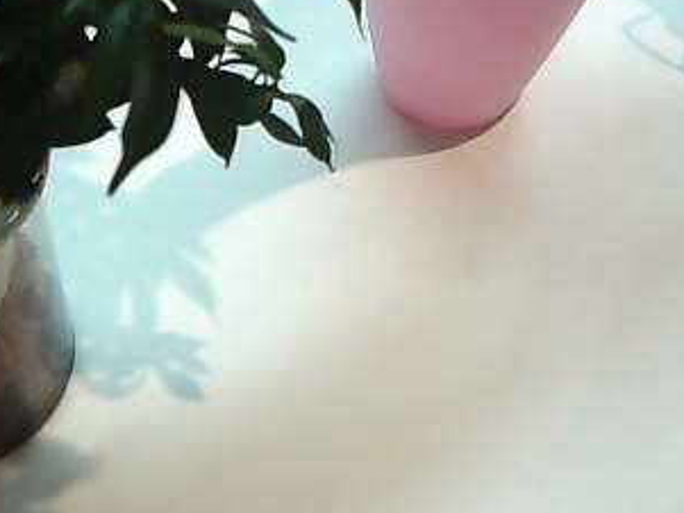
Query: In this picture, how far from the camera is pixel (x=235, y=282)?
1. 46.3 centimetres
2. 220.4 centimetres
3. 21.2 centimetres
4. 101.0 centimetres
Result: 1
Query: How far back from the lens is pixel (x=376, y=257)?
1. 47.7 centimetres
2. 76.3 centimetres
Result: 1
Query: If I'm looking through this camera, how far away is pixel (x=585, y=160)?
1. 52.0 centimetres
2. 26.1 centimetres
Result: 1
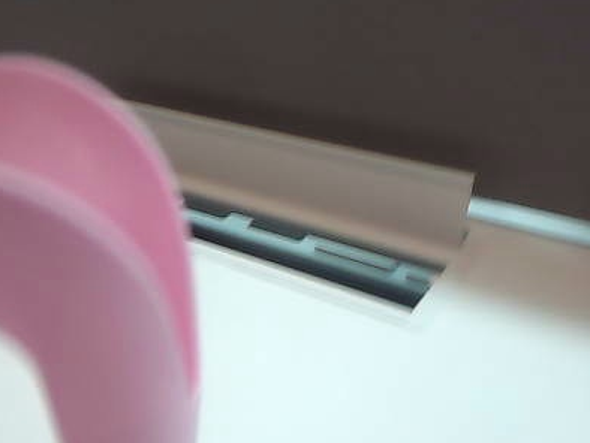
Query: In this picture, how far from the camera is pixel (x=511, y=252)?
1. 84.9 centimetres
2. 142.2 centimetres
3. 50.7 centimetres
Result: 3
Query: How far back from the lens is pixel (x=271, y=210)?
1. 56.6 centimetres
2. 28.0 centimetres
3. 13.9 centimetres
Result: 1
Query: If I'm looking through this camera, how far away is pixel (x=181, y=175)?
1. 135.4 centimetres
2. 62.8 centimetres
Result: 2
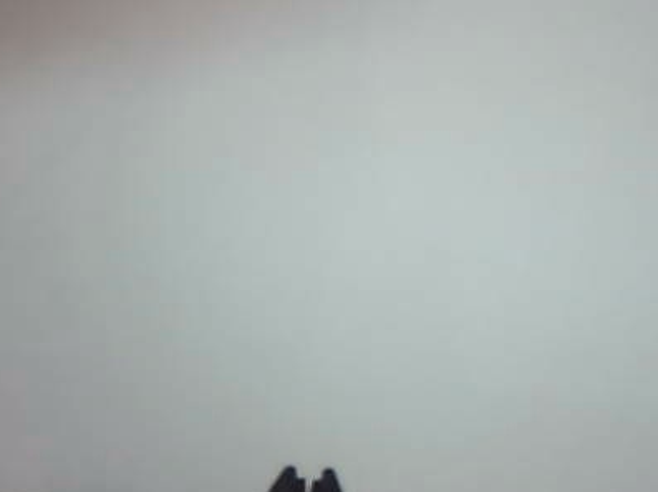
Query: In this picture, how far from the camera is pixel (x=426, y=438)?
1. 15.4 centimetres
2. 27.3 centimetres
3. 8.7 centimetres
Result: 1
Query: How far back from the lens is pixel (x=77, y=184)?
1. 34.9 centimetres
2. 59.9 centimetres
3. 20.3 centimetres
Result: 3
Query: If I'm looking through this camera, how far away is pixel (x=564, y=444)?
1. 10.1 centimetres
2. 14.9 centimetres
Result: 2
